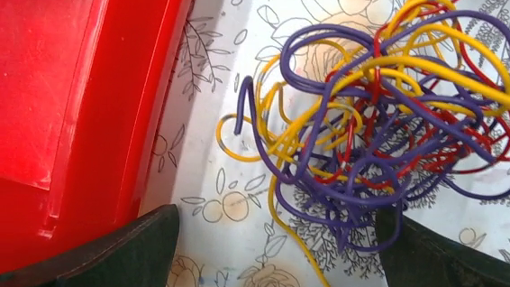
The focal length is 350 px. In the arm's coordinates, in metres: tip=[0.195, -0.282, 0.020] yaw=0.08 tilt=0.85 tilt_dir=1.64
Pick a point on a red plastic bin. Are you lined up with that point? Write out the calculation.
Red plastic bin: at (92, 20)
Where the gripper would land if it went straight down: (277, 213)
Error right in the image ≈ -0.055 m
Error up in the image ≈ 0.063 m
Image right, in the arm's axes = (cos(yaw), sin(yaw)) = (cos(0.08), sin(0.08)) = (0.997, 0.080)
Image up, in the arm's axes = (-sin(yaw), cos(yaw)) = (-0.080, 0.997)
Move = error right × image right + error up × image up = -0.055 × (0.997, 0.080) + 0.063 × (-0.080, 0.997) = (-0.060, 0.058) m
Goal = tip + move = (0.195, -0.282) + (-0.060, 0.058) = (0.135, -0.224) m
Length of the move = √((-0.060)² + 0.058²) = 0.083 m
Lined up (within 0.02 m)? 0.083 ≥ 0.02, so no
